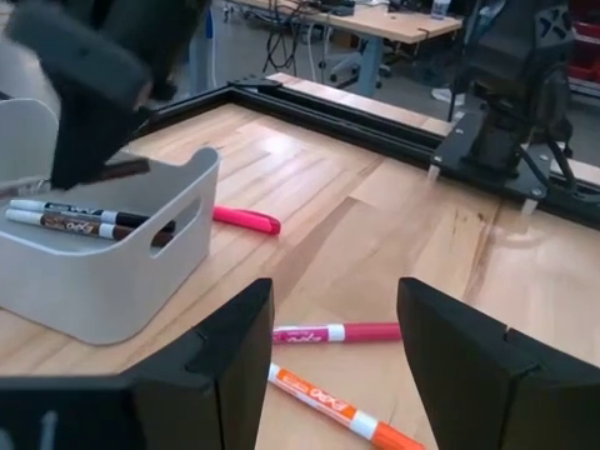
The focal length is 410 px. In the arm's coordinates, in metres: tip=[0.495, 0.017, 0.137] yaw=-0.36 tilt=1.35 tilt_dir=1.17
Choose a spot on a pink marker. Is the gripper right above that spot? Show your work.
Pink marker: at (330, 334)
Going straight down, the gripper lands: below the picture
Gap right in the picture ≈ 0.028 m
Gap up in the picture ≈ 0.102 m
Picture right, in the arm's axes = (cos(yaw), sin(yaw)) = (cos(-0.36), sin(-0.36)) = (0.936, -0.352)
Picture up, in the arm's axes = (-sin(yaw), cos(yaw)) = (0.352, 0.936)
Move = gap right × picture right + gap up × picture up = 0.028 × (0.936, -0.352) + 0.102 × (0.352, 0.936) = (0.062, 0.086) m
New position = tip + move = (0.495, 0.017) + (0.062, 0.086) = (0.557, 0.103) m
Length of the move = √(0.062² + 0.086²) = 0.106 m
Lined up (within 0.02 m)? 0.106 ≥ 0.02, so no
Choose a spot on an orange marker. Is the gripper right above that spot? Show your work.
Orange marker: at (324, 403)
Going straight down, the gripper lands: below the picture
Gap right in the picture ≈ 0.022 m
Gap up in the picture ≈ 0.055 m
Picture right, in the arm's axes = (cos(yaw), sin(yaw)) = (cos(-0.36), sin(-0.36)) = (0.936, -0.352)
Picture up, in the arm's axes = (-sin(yaw), cos(yaw)) = (0.352, 0.936)
Move = gap right × picture right + gap up × picture up = 0.022 × (0.936, -0.352) + 0.055 × (0.352, 0.936) = (0.040, 0.044) m
New position = tip + move = (0.495, 0.017) + (0.040, 0.044) = (0.535, 0.061) m
Length of the move = √(0.040² + 0.044²) = 0.059 m
Lined up (within 0.02 m)? 0.059 ≥ 0.02, so no
